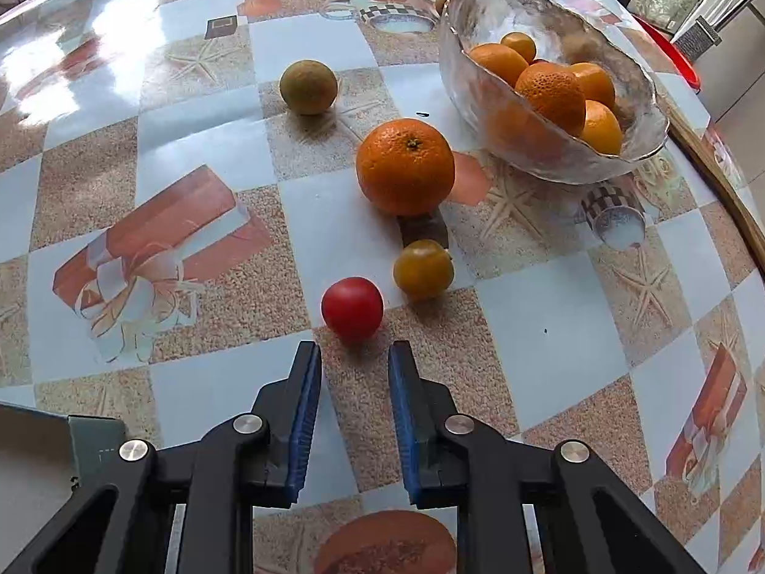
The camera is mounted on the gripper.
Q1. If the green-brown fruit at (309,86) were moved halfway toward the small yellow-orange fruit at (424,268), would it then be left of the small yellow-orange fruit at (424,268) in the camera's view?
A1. yes

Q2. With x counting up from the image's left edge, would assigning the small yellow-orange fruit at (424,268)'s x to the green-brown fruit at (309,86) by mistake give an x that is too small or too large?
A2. too large

